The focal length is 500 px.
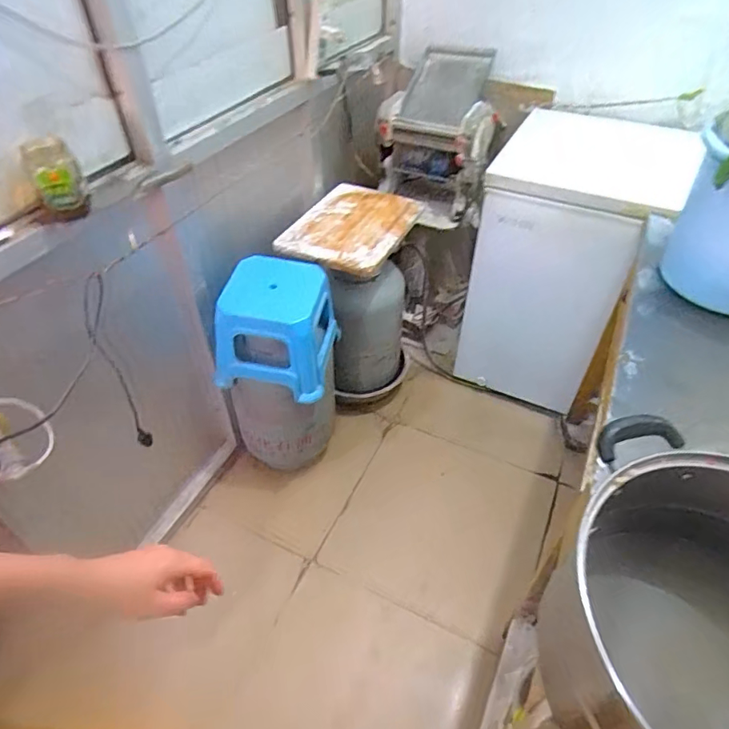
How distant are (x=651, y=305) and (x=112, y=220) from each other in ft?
3.551

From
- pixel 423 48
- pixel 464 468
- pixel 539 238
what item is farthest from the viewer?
pixel 423 48

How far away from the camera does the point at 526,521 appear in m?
1.633

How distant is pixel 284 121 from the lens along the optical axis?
1634 mm

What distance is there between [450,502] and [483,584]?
294 mm

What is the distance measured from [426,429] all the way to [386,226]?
0.777 meters

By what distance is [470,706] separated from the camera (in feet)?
3.947

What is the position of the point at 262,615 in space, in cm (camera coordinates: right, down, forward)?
(-29.1, 71.4, 143.2)

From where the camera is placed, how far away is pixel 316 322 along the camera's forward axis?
1.419 meters

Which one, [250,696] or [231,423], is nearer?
[250,696]

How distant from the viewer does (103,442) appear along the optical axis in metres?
1.205

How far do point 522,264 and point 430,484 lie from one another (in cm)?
82.0

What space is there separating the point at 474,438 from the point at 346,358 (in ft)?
1.872

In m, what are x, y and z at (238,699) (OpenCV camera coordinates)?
(-0.318, 0.849, 1.275)

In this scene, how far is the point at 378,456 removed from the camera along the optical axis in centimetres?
183.4

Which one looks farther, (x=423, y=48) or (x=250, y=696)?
(x=423, y=48)

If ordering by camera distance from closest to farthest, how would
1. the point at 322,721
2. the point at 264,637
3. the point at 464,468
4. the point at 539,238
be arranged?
the point at 322,721, the point at 264,637, the point at 539,238, the point at 464,468

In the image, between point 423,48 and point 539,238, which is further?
point 423,48

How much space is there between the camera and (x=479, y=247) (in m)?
1.750

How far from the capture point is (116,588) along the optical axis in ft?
1.545

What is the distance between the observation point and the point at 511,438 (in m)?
1.878

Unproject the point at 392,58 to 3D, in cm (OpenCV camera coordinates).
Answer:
(11.3, -123.8, 204.1)

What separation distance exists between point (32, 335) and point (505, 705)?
1183 millimetres
